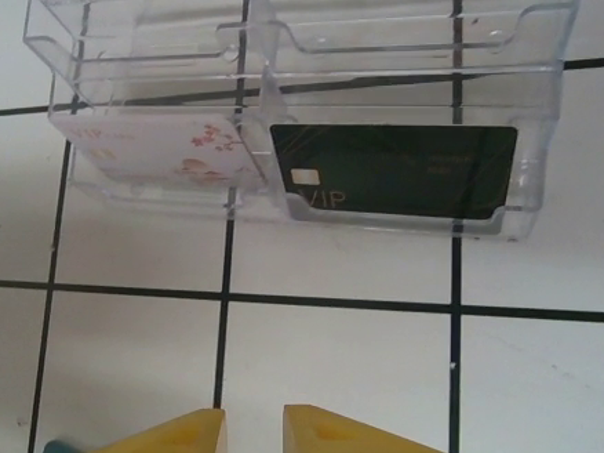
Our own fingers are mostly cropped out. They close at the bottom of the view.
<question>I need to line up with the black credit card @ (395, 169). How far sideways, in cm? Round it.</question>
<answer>It's 5 cm right.</answer>
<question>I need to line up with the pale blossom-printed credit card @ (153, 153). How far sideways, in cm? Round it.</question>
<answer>It's 4 cm left.</answer>
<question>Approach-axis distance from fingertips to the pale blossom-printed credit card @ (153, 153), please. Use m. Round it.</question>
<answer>0.17 m or so.</answer>
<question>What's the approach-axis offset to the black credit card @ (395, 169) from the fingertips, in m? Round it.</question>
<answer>The black credit card @ (395, 169): 0.12 m.</answer>
